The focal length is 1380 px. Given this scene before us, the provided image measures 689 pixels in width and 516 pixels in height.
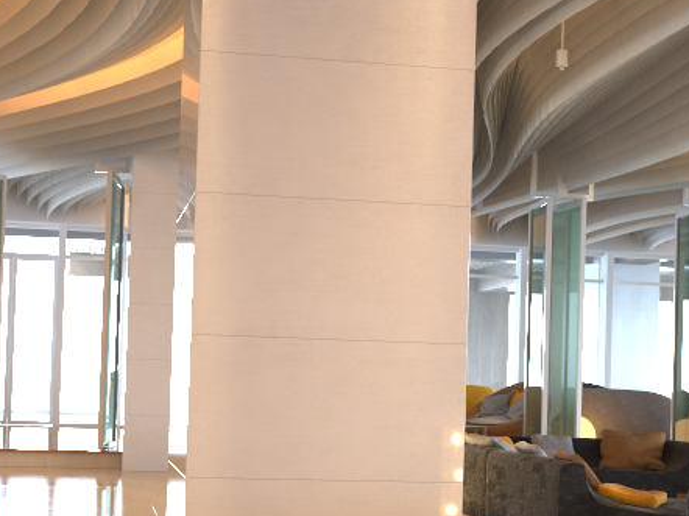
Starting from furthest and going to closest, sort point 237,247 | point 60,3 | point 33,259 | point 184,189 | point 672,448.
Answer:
1. point 33,259
2. point 672,448
3. point 60,3
4. point 184,189
5. point 237,247

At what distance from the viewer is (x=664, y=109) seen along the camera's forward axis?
13552 mm

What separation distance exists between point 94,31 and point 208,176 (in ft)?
16.5

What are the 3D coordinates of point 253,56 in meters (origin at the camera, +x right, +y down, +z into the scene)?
(-0.40, -0.89, 6.18)

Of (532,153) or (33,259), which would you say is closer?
(532,153)

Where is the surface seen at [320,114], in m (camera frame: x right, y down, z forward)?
(-0.11, -0.64, 6.21)

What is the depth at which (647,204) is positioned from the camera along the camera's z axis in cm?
1924

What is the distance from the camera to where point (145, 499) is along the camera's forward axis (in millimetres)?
11790

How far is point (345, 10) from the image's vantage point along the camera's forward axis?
627 centimetres

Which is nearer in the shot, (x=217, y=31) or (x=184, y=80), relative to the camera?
(x=217, y=31)

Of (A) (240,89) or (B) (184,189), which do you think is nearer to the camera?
(A) (240,89)

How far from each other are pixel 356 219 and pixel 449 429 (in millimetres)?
1036

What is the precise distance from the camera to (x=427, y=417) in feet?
20.3

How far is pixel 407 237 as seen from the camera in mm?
6243

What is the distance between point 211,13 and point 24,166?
1156cm

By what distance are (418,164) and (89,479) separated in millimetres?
8560

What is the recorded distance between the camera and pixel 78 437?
1875 cm

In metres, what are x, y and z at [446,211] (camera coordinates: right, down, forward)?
(0.46, -0.21, 6.28)

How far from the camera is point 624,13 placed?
1002 cm

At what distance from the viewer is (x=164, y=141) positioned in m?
14.9

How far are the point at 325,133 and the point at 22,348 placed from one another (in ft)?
57.1

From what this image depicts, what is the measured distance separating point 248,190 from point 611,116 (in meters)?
9.29

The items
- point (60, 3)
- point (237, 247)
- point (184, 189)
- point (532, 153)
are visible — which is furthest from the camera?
point (532, 153)
